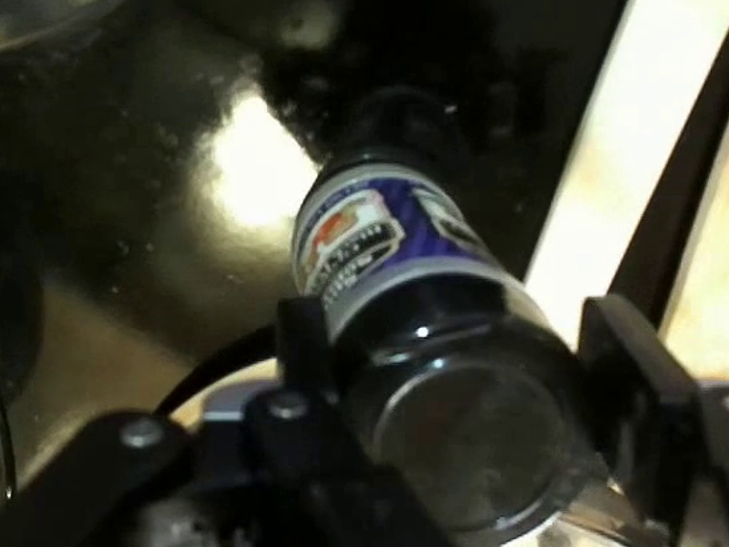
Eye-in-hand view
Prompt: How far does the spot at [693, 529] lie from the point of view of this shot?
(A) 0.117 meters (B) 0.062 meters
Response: A

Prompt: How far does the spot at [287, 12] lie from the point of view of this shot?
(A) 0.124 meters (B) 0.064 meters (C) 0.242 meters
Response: C

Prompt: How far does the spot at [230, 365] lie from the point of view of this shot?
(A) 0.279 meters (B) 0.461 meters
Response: A

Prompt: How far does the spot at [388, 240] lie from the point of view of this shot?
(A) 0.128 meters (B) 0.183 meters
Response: B

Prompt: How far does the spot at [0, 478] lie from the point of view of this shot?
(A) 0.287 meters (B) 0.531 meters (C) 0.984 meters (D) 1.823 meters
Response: A

